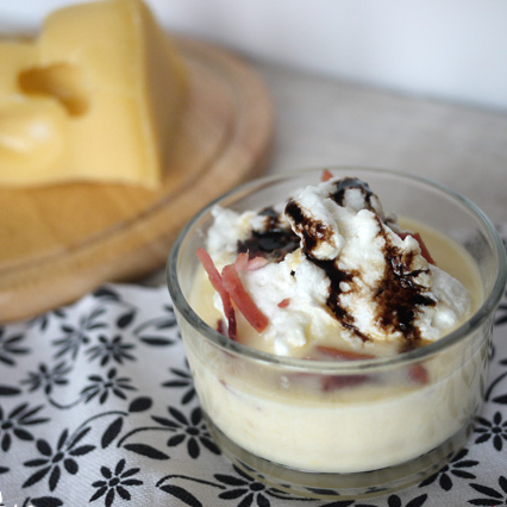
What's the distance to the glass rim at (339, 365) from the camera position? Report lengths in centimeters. 24.3 centimeters.
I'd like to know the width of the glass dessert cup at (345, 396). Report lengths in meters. 0.091 meters.
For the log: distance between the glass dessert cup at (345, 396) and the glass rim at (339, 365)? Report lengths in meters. 0.013 meters.
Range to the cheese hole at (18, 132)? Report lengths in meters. 0.406 meters.
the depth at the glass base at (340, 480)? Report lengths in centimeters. 27.4 centimeters.
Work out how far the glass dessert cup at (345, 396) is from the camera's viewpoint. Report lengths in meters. 0.252 meters.
